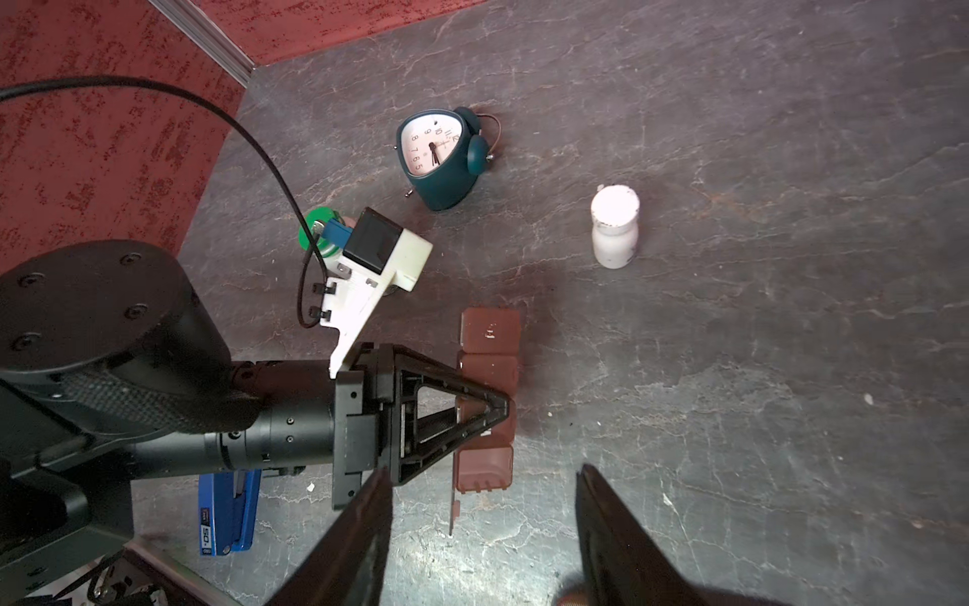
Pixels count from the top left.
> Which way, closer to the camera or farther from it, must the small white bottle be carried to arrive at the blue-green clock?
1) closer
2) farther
2
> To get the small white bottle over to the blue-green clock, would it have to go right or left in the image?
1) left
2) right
1
